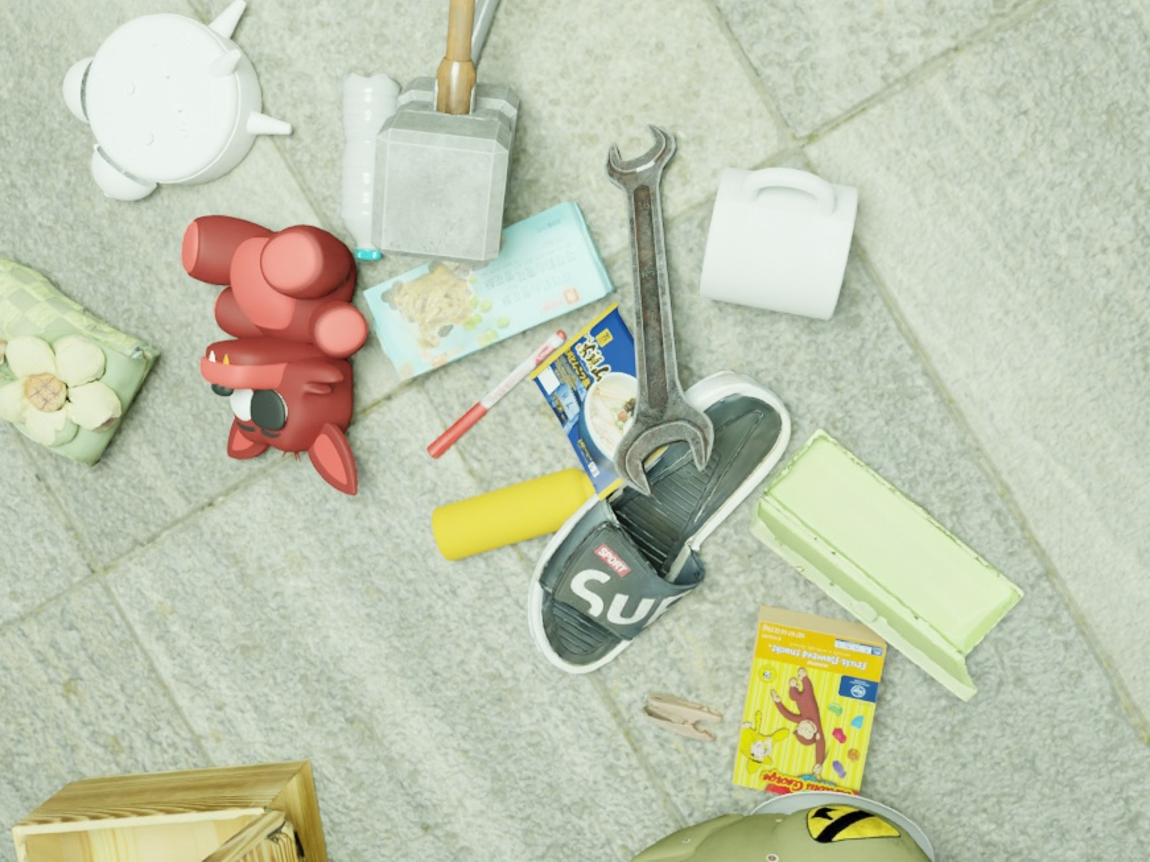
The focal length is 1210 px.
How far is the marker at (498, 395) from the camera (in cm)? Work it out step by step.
Edges: (429, 456), (565, 333)
True size across the view: about 14.1 cm
Size in the image = sqrt((565 - 429)^2 + (456 - 333)^2) = 183 px
Depth = focal length * true size / size in the image = 1210 * 14.1 / 183 = 93.2 cm
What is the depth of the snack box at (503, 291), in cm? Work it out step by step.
Edges: (376, 337), (594, 243)
True size across the view: about 17.7 cm
Size in the image = sqrt((594 - 376)^2 + (337 - 243)^2) = 237 px
Depth = focal length * true size / size in the image = 1210 * 17.7 / 237 = 90.4 cm
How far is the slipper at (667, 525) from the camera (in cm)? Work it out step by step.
Edges: (776, 396), (541, 651)
True size across the view: about 25.0 cm
Size in the image = sqrt((776 - 541)^2 + (651 - 396)^2) = 347 px
Depth = focal length * true size / size in the image = 1210 * 25.0 / 347 = 87.2 cm
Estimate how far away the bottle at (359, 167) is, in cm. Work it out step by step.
Edges: (372, 74), (368, 260)
True size across the view: about 14.0 cm
Size in the image = sqrt((372 - 368)^2 + (260 - 74)^2) = 186 px
Depth = focal length * true size / size in the image = 1210 * 14.0 / 186 = 91.1 cm
